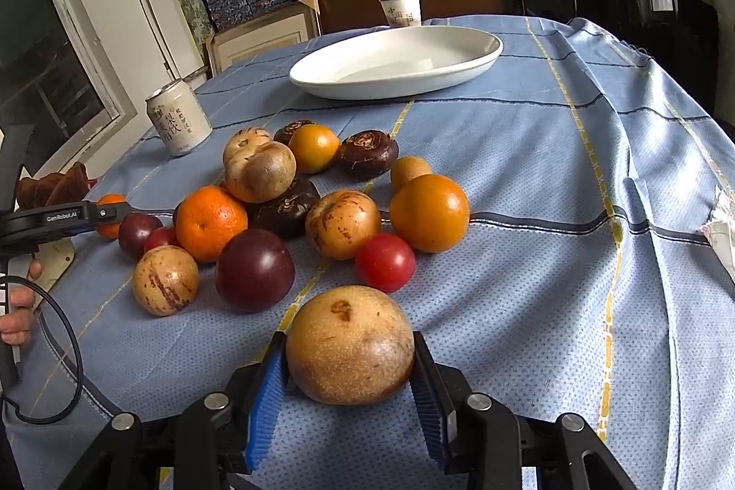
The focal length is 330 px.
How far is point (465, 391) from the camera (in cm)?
8.1
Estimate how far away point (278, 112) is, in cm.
34.8
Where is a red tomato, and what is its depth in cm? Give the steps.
Pixel: (384, 261)
Edges: (361, 245), (409, 281)
Size in the image = √((409 − 361)² + (281 − 245)²) = 60 px
Actual size ≈ 2.7 cm
Distance = focal length × actual size ÷ size in the image = 330 × 2.7 ÷ 60 = 14.9 cm
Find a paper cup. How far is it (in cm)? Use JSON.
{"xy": [400, 11], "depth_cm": 43.3}
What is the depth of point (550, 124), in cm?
21.3
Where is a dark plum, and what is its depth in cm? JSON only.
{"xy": [254, 270], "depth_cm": 14.5}
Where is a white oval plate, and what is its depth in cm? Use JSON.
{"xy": [394, 61], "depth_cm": 37.8}
